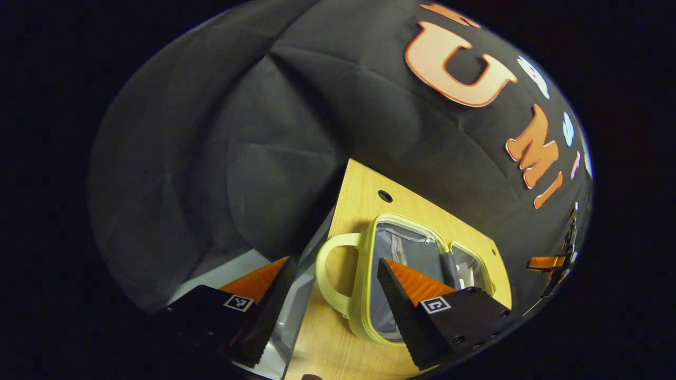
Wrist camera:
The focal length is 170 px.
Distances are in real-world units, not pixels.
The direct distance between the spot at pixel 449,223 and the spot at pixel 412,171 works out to 32 centimeters.
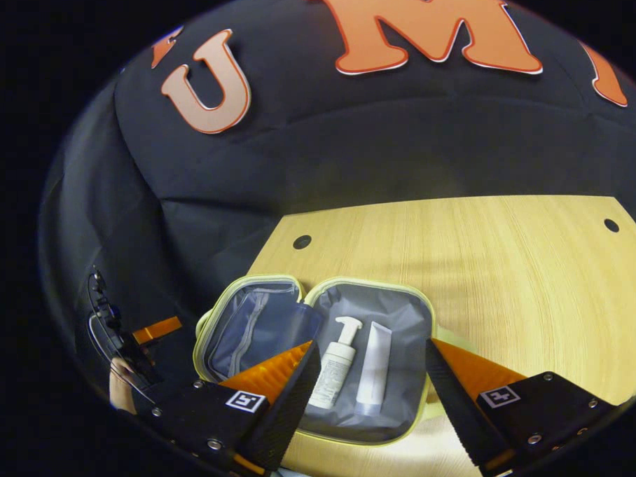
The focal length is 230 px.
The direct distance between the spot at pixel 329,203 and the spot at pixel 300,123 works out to 28 centimeters.
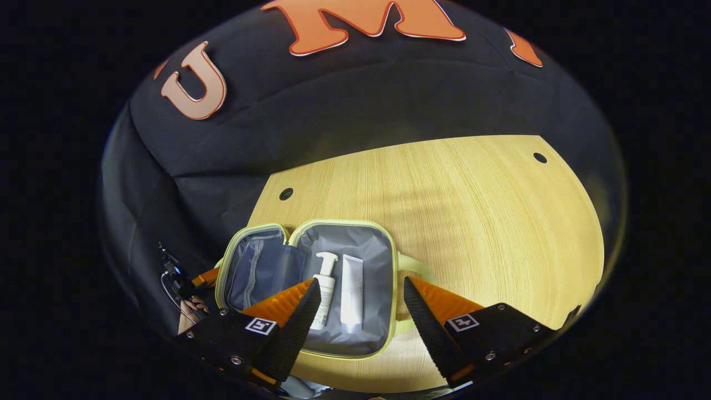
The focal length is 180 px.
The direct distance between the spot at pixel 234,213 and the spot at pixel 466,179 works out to 86 centimeters.
